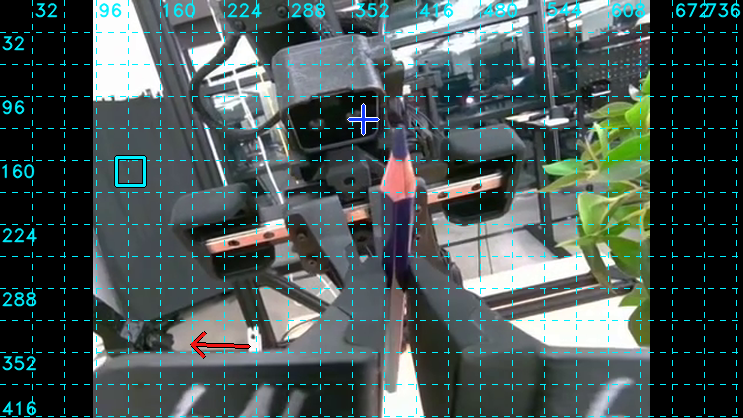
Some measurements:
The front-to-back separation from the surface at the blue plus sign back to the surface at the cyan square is 272 centimetres.
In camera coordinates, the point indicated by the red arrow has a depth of 273 centimetres.
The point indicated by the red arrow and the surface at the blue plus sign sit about 305 centimetres from each other.
